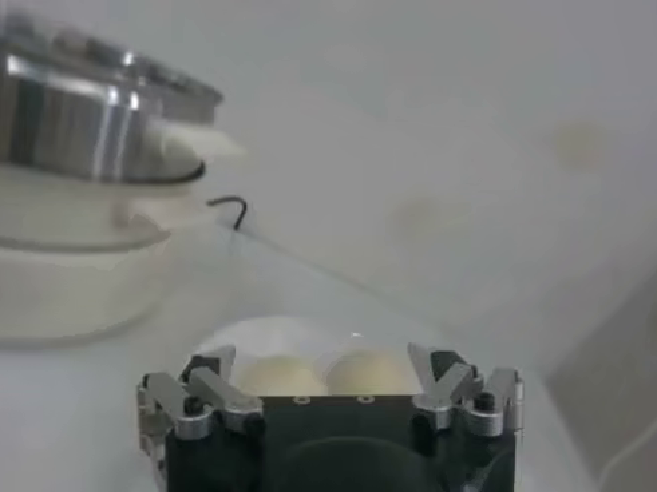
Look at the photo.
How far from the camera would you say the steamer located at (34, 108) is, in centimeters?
24.8 cm

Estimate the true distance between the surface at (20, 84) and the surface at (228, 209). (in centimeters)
48.2 cm

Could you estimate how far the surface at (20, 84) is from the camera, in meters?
0.240 m

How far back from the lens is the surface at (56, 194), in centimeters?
28.1 cm

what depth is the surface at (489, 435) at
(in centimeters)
14.6 cm

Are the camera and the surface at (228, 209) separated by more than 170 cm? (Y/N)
N

